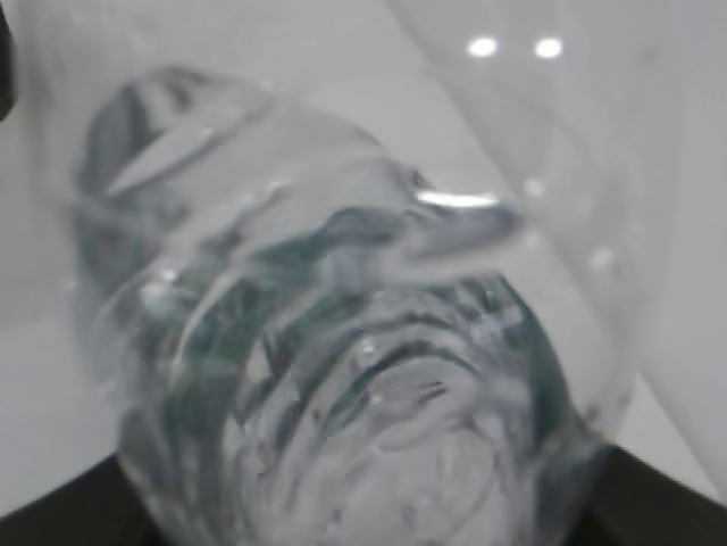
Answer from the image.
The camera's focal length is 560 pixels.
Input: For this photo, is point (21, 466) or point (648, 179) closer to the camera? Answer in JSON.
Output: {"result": "point (21, 466)"}
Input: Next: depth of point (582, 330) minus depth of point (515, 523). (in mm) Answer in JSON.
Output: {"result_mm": 324}
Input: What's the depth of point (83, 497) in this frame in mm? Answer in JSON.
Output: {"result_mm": 68}
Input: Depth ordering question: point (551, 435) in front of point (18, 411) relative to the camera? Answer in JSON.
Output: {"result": true}
